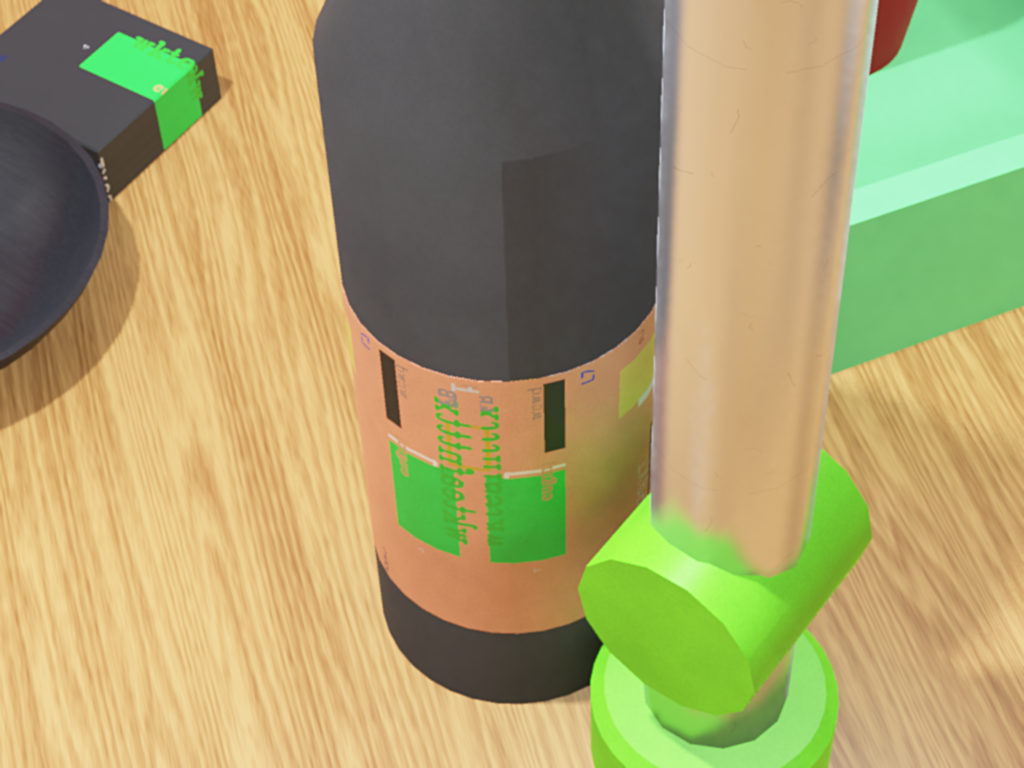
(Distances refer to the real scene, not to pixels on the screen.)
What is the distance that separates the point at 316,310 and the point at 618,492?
208mm

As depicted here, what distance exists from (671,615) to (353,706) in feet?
0.49

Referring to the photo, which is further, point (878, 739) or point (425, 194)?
point (878, 739)

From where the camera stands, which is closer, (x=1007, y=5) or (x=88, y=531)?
(x=88, y=531)

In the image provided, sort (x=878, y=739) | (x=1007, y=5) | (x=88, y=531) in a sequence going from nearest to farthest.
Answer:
(x=878, y=739) < (x=88, y=531) < (x=1007, y=5)

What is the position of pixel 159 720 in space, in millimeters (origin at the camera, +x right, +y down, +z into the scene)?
(-110, 105, 650)

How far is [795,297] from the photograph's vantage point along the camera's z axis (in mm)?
457

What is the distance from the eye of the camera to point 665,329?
0.48 metres

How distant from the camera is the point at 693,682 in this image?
1.824ft

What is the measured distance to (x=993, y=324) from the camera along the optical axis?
0.75 metres

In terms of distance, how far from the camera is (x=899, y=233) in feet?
2.27

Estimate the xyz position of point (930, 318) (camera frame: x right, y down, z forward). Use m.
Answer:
(0.148, -0.023, 0.735)

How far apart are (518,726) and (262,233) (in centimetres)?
23.6

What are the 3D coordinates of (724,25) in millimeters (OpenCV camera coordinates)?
(41, -69, 401)

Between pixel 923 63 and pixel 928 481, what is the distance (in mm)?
210

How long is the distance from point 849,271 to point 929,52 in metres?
0.18

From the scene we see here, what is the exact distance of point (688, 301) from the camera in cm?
46.5

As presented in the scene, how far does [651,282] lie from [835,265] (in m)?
0.08

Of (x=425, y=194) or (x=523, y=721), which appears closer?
(x=425, y=194)

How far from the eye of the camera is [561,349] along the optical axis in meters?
0.53

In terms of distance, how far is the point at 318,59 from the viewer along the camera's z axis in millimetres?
495

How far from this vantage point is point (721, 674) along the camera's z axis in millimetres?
544

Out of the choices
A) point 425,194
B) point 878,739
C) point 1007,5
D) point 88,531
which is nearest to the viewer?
point 425,194
